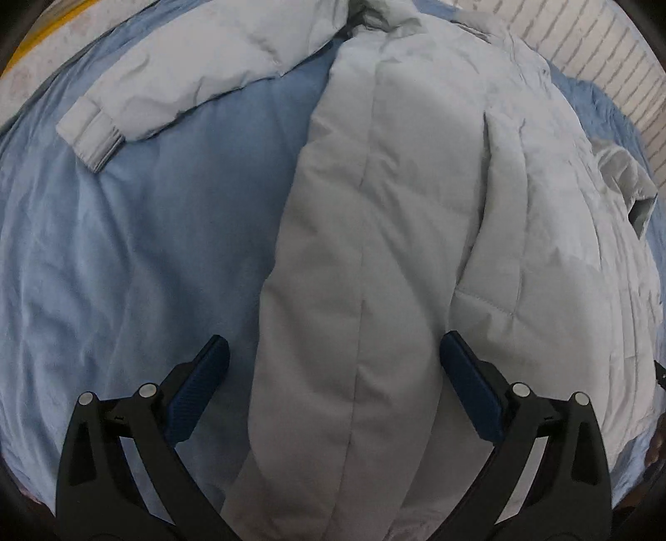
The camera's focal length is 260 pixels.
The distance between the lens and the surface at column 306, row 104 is 0.171 meters.
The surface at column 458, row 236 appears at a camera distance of 0.132 meters.
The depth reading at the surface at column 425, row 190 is 0.136 meters.
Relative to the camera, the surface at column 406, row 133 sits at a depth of 0.144 meters.
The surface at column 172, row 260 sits 0.134 meters from the camera.
